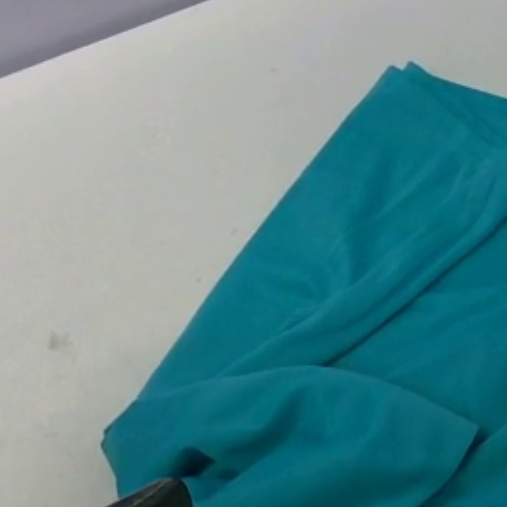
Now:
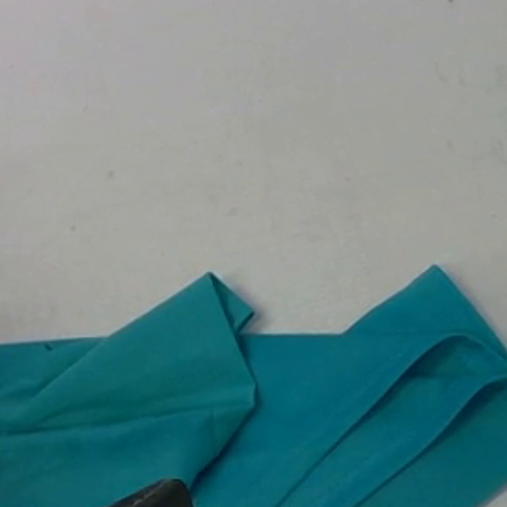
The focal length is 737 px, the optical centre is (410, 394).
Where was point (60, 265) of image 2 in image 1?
[186, 311]
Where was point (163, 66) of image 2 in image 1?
[284, 135]
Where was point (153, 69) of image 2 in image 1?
[275, 138]
